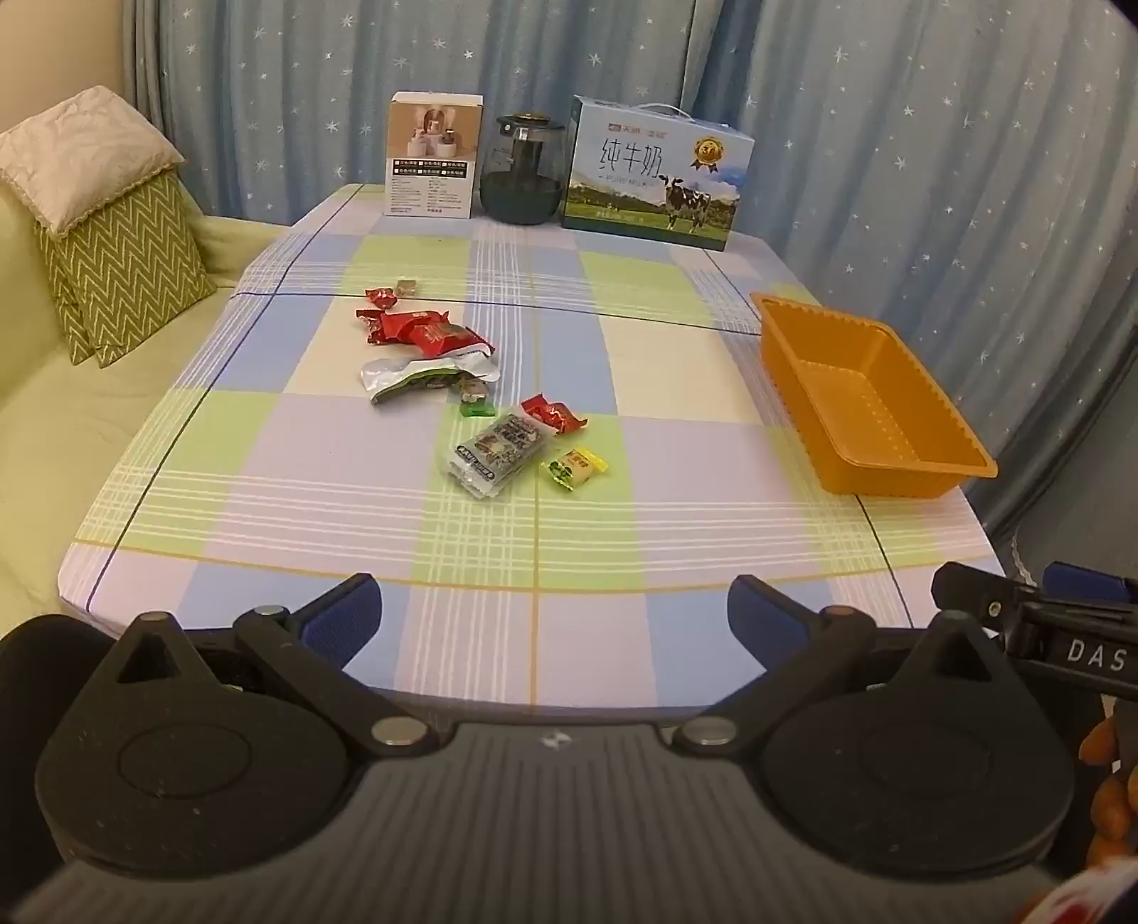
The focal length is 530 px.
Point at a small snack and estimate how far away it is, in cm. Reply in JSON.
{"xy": [555, 415], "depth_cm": 41.9}
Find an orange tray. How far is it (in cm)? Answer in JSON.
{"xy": [879, 428], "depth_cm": 51.4}
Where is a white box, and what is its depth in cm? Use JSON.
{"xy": [432, 129], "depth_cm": 64.5}
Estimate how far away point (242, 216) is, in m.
1.183
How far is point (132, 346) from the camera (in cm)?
91.5
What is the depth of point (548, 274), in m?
0.639
